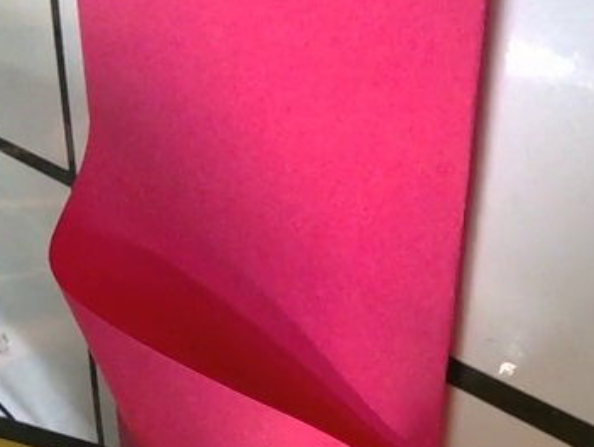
**Question:** Between the point at 442,408 and the point at 168,144, which is at greater depth?
**Answer:** the point at 168,144

**Question:** In terms of distance from the camera, does the point at 9,9 exceed the point at 407,132?
**Answer:** yep

**Question:** Estimate the camera's range to the point at 447,366. A rough figure will do.
**Answer:** 8cm

**Question:** what depth is the point at 261,220 at
A rough figure will do.
**Answer:** 10cm

